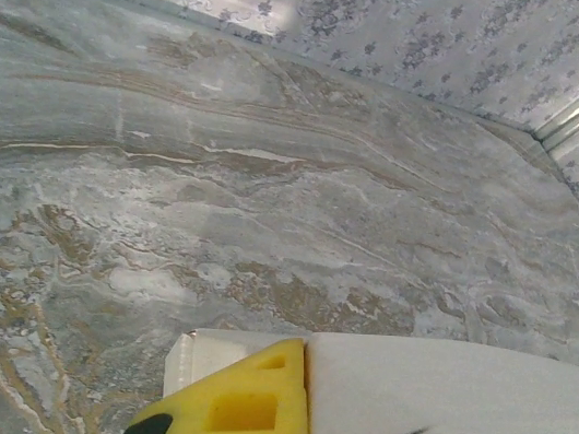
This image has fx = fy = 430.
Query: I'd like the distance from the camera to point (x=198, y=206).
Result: roughly 22.8 centimeters
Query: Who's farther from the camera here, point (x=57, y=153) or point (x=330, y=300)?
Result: point (x=330, y=300)
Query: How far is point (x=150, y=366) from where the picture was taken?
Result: roughly 17.4 centimeters
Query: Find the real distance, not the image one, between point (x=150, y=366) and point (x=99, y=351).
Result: roughly 2.0 centimeters
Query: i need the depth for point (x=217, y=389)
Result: roughly 7.2 centimeters
